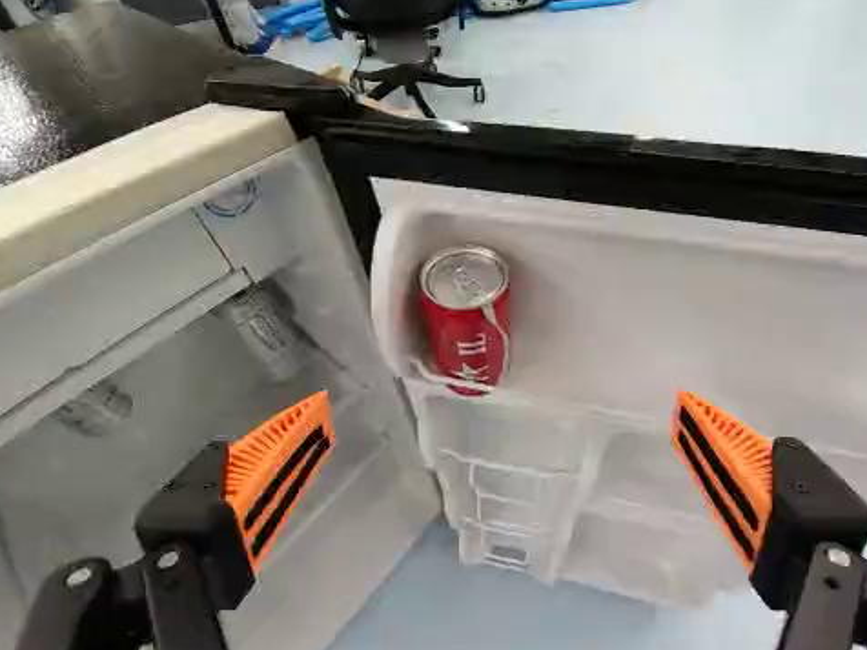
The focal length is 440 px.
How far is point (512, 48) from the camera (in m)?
2.428
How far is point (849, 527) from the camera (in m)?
0.109
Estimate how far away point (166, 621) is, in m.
0.091
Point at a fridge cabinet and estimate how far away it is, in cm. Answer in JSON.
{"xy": [64, 221], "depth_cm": 19.9}
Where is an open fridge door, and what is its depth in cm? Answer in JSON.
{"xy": [716, 177], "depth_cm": 21.9}
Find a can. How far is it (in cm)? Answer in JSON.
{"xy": [463, 314], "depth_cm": 25.3}
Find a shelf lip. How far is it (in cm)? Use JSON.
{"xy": [527, 397], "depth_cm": 31.0}
